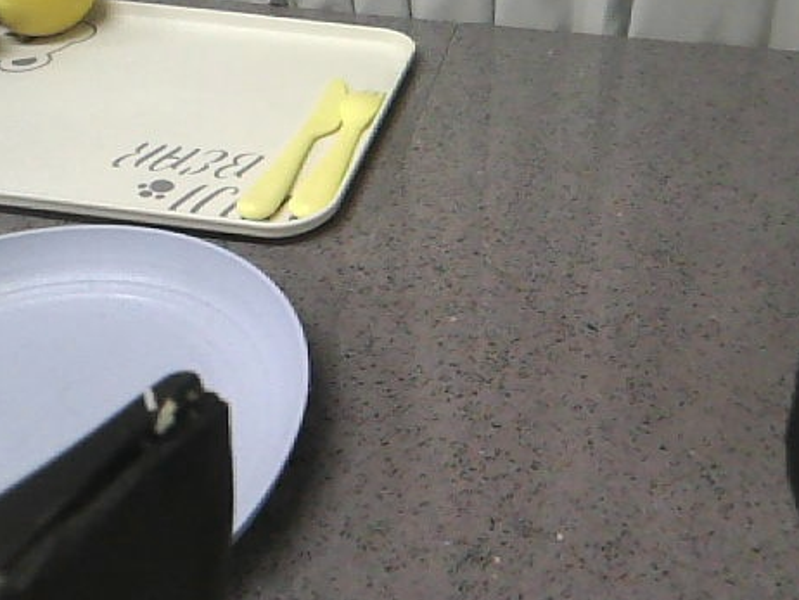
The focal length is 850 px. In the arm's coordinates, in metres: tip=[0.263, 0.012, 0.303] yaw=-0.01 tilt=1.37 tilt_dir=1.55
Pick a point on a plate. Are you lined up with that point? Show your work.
Plate: pixel (63, 320)
Spot straight below the gripper: below the image
Error right in the image ≈ -0.195 m
Error up in the image ≈ 0.219 m
Image right, in the arm's axes = (cos(yaw), sin(yaw)) = (cos(-0.01), sin(-0.01)) = (1.000, -0.010)
Image up, in the arm's axes = (-sin(yaw), cos(yaw)) = (0.010, 1.000)
Move = error right · image right + error up · image up = -0.195 · (1.000, -0.010) + 0.219 · (0.010, 1.000) = (-0.193, 0.221) m
Goal = tip + move = (0.263, 0.012) + (-0.193, 0.221) = (0.070, 0.233) m
Distance to move = √((-0.193)² + 0.221²) = 0.293 m
Lined up (within 0.02 m)? 0.293 ≥ 0.02, so no
